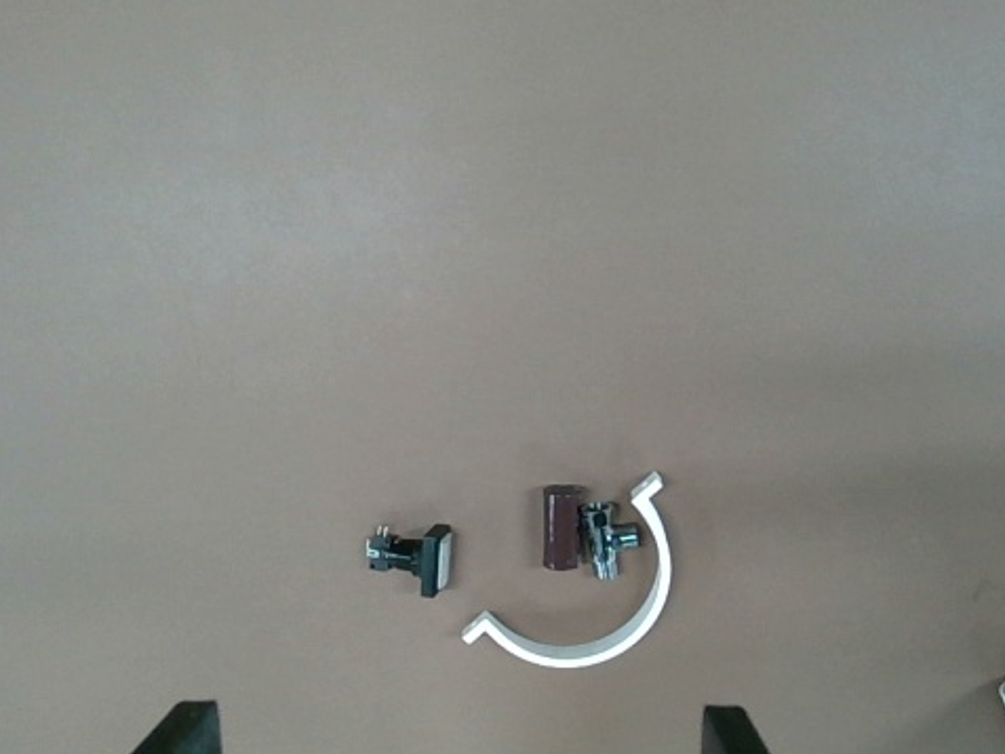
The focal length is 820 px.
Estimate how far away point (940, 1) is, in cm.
55.1
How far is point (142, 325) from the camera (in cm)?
62.9
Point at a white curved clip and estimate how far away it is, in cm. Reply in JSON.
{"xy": [559, 656], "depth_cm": 64.7}
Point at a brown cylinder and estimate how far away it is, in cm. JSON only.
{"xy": [563, 498], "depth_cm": 61.3}
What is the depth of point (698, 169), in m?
0.583
